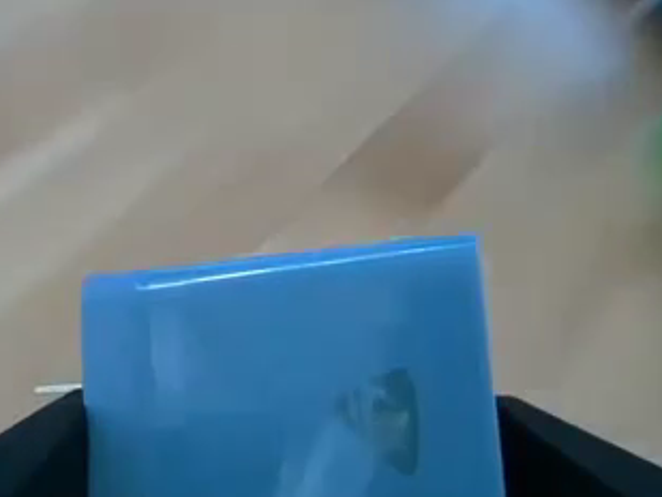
- Say the depth of the spot at (x=592, y=330).
- 13.8 inches
- Distance of the spot at (x=645, y=403) relative to the spot at (x=121, y=341)?
- 12.2 inches
- Give me the depth of the spot at (x=324, y=82).
- 14.1 inches
- Which is the closer of the two, the spot at (x=654, y=178) or the spot at (x=277, y=183)?
- the spot at (x=277, y=183)
- What's farther from the viewpoint: the spot at (x=645, y=403) or the spot at (x=121, y=341)?
- the spot at (x=645, y=403)
- What distance is there between the spot at (x=654, y=178) and the spot at (x=277, y=183)?
- 9.4 inches
- Estimate how far from the lens the spot at (x=129, y=215) is.
- 10.8 inches
